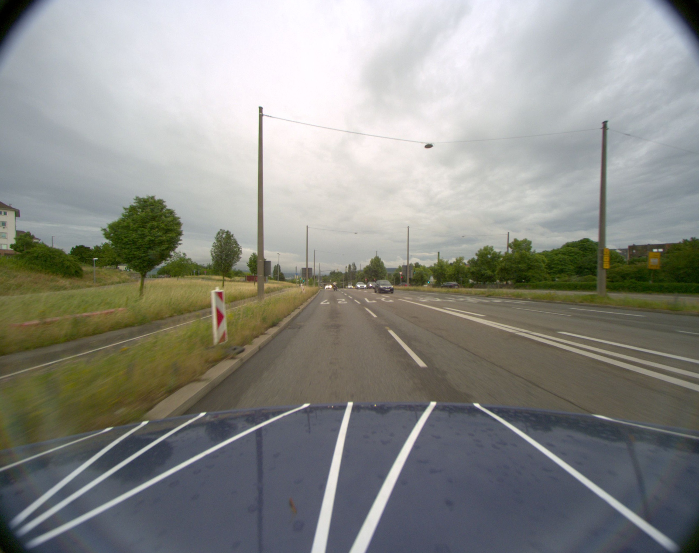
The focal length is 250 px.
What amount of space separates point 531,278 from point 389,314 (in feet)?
142

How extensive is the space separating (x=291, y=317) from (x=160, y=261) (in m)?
12.3

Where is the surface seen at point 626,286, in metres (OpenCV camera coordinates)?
(32.69, 0.87, 29.14)

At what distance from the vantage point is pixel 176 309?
1348 cm

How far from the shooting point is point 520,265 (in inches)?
1785

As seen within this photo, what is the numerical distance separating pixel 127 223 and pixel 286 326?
1416 centimetres

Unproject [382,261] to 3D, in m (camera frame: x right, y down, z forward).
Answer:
(9.26, -5.17, 72.65)

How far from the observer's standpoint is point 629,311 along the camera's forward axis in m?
13.4

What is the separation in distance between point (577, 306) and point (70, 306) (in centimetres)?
2935

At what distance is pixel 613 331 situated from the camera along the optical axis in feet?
25.4

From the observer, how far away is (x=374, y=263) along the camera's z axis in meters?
71.6

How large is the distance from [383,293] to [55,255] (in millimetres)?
44557

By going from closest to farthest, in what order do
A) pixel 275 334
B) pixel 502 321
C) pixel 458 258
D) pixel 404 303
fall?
pixel 275 334, pixel 502 321, pixel 404 303, pixel 458 258

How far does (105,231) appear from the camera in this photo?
15.0 m

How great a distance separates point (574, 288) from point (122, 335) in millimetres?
47919

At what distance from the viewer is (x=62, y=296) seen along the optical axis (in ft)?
48.3

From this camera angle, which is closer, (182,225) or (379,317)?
(379,317)

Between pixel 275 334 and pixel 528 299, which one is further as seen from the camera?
pixel 528 299

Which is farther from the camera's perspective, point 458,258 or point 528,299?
point 458,258

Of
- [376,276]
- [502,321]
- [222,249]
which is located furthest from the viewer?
[376,276]

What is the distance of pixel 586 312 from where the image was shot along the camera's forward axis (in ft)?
41.5

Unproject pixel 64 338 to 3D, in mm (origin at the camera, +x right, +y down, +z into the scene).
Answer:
(-9226, 1908, 7902)

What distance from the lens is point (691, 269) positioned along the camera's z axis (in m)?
26.1
